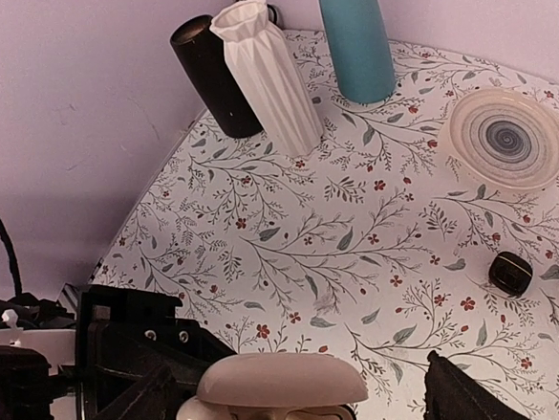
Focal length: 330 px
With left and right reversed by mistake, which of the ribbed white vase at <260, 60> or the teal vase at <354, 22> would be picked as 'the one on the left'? The teal vase
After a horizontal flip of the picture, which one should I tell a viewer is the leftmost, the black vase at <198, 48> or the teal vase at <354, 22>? The teal vase
